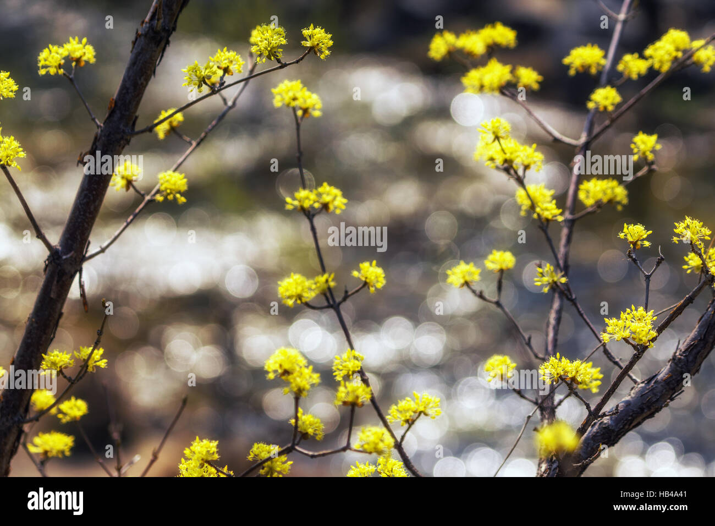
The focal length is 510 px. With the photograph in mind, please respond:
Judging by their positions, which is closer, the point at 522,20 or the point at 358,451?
the point at 358,451

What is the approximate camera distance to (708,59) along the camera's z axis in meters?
2.91

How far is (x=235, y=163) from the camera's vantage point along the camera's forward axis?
1122 centimetres

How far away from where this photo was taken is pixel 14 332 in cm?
789

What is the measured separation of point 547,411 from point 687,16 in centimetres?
1648

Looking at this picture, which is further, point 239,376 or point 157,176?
point 157,176

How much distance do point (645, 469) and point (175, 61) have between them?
13493 mm

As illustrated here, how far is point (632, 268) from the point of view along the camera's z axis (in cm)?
961

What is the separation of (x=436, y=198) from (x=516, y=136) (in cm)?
255

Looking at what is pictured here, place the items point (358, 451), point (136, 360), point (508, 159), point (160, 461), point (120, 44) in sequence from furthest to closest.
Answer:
1. point (120, 44)
2. point (136, 360)
3. point (160, 461)
4. point (508, 159)
5. point (358, 451)

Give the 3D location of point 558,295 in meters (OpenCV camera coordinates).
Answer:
(0.98, 0.16, 2.49)

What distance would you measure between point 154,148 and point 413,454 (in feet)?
27.8

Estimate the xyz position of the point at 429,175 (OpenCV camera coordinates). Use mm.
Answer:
(1613, -1956, 11375)

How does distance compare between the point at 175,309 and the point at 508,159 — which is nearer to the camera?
the point at 508,159

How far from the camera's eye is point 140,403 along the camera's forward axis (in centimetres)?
690

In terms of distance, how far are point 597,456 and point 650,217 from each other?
10.2 meters

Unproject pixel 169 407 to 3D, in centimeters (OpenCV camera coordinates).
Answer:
(-255, 197, 693)

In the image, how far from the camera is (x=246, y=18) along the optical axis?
14273 mm

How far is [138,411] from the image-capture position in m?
6.75

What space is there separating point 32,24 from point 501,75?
14720 millimetres

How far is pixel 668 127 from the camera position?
41.5ft

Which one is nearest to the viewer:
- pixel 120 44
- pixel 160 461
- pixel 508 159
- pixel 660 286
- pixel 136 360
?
pixel 508 159

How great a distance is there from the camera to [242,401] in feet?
25.0
